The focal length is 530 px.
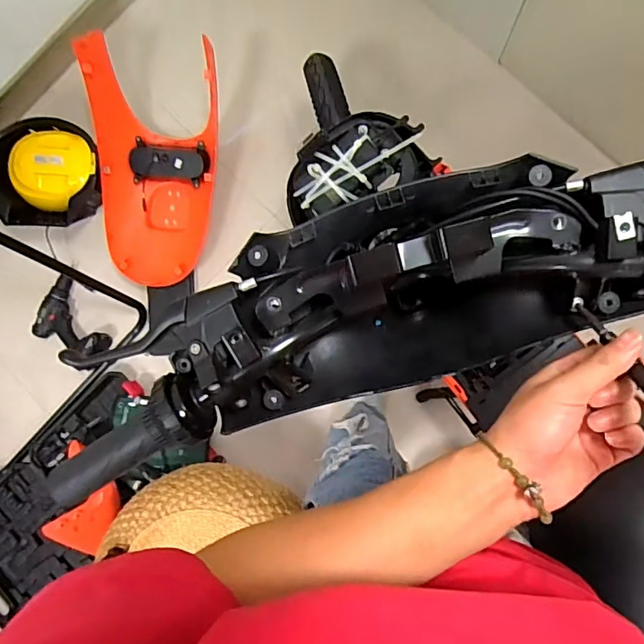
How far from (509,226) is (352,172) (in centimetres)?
29.3

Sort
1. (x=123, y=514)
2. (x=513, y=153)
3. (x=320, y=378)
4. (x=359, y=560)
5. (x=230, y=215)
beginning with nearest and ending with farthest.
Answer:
(x=359, y=560) → (x=320, y=378) → (x=123, y=514) → (x=513, y=153) → (x=230, y=215)

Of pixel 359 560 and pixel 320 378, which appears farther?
pixel 320 378

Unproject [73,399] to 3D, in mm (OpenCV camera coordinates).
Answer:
(-627, 196, 1340)

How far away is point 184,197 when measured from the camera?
136.5cm

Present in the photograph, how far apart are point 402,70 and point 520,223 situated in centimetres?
117.1

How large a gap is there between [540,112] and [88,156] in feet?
3.580

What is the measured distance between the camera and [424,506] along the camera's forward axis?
1.079 feet

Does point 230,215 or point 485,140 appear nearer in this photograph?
point 485,140

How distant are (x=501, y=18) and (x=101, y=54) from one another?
94.3 cm

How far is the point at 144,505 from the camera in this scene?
1049 millimetres

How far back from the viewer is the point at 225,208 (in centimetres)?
136.6

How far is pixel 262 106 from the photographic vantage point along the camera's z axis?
1.434 meters

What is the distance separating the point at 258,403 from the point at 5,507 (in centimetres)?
121.7

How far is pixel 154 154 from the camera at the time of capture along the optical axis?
1303mm

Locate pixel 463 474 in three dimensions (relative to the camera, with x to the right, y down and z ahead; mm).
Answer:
(88, 95, 333)

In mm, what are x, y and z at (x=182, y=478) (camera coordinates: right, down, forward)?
(-278, 312, 1057)

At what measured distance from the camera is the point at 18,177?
4.083ft

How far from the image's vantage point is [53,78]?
136.3 cm

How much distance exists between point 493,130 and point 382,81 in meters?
0.317

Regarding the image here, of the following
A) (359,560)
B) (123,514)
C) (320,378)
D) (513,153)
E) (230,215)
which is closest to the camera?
(359,560)

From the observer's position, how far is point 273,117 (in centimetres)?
146.4

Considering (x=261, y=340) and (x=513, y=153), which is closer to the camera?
(x=261, y=340)
